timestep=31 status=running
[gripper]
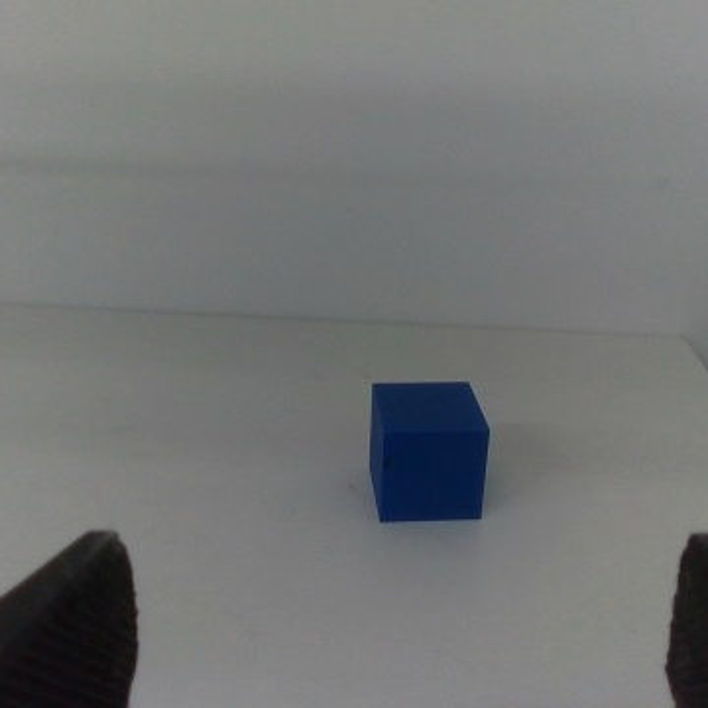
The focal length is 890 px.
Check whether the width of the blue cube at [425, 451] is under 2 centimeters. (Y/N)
N.
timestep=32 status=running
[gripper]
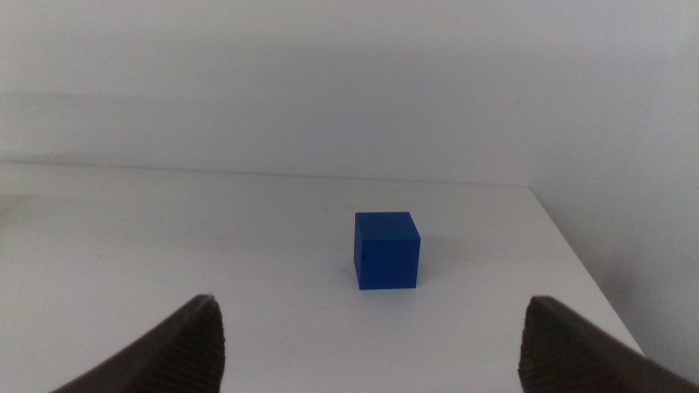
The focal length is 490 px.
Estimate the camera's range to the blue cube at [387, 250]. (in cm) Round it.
Maybe 41 centimeters.
